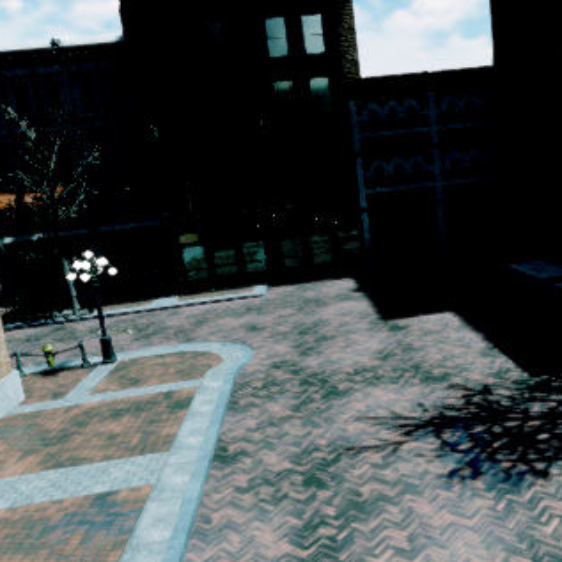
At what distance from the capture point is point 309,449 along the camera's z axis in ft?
37.8

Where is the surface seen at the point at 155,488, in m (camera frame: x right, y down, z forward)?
(-2.17, 3.76, 10.86)

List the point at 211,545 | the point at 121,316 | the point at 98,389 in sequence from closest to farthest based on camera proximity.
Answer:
1. the point at 211,545
2. the point at 98,389
3. the point at 121,316

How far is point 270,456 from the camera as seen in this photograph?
11.5 m

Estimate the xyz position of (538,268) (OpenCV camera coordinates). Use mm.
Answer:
(11729, -541, 24237)

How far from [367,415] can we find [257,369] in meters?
5.14

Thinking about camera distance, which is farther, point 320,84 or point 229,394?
point 320,84

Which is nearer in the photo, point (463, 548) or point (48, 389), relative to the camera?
point (463, 548)

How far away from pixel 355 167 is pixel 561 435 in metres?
20.6

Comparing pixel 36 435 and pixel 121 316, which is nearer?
pixel 36 435

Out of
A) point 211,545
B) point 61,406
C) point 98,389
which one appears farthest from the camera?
point 98,389

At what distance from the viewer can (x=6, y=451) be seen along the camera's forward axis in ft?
45.6

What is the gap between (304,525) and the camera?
907 centimetres

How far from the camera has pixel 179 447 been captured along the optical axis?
12.4 metres

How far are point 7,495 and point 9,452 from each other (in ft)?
7.41

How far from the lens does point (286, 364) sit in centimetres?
1706

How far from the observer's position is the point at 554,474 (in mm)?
9013

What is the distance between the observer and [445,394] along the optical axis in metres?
12.9

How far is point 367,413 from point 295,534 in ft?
14.0

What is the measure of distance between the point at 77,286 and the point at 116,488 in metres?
25.2

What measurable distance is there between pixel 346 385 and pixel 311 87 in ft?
61.4

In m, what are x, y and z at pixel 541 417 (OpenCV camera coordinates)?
(5.38, 2.82, 11.00)

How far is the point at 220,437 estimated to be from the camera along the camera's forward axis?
12.9 metres
